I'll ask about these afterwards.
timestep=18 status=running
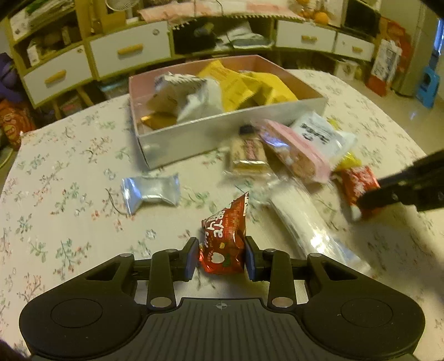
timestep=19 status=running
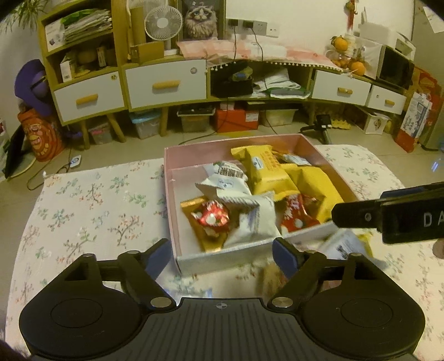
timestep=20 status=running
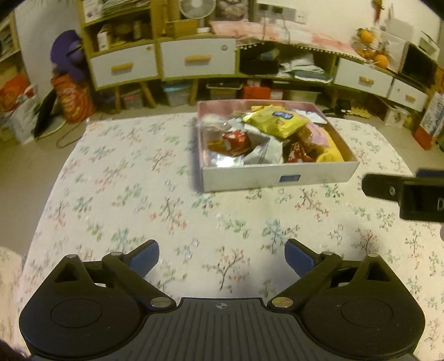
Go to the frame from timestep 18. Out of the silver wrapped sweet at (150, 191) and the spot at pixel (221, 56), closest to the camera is the silver wrapped sweet at (150, 191).
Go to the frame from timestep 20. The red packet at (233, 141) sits 11.7 inches from the camera.
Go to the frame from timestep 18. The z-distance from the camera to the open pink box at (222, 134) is 8.9 inches.
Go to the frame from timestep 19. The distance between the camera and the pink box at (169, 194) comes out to 10.1 inches.
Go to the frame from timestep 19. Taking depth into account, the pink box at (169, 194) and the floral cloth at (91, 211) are 5.8 inches apart.
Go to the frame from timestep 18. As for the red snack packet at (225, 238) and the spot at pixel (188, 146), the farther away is the spot at pixel (188, 146).
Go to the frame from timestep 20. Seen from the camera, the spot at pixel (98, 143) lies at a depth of 15.0 inches.
